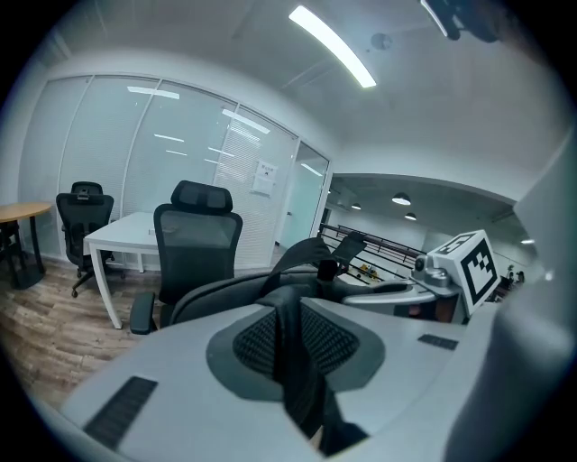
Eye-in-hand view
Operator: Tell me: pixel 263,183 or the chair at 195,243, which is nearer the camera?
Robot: chair at 195,243
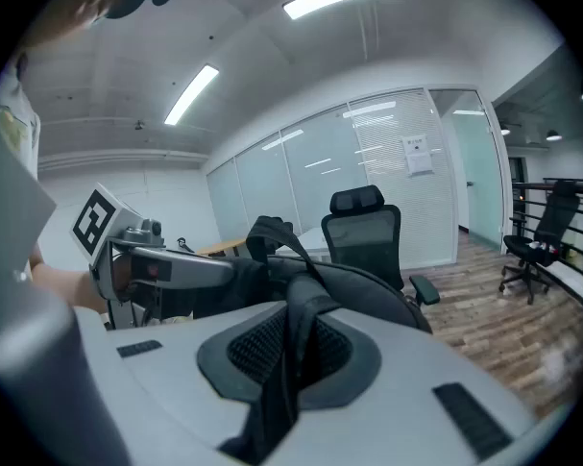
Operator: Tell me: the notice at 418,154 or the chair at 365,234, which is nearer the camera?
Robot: chair
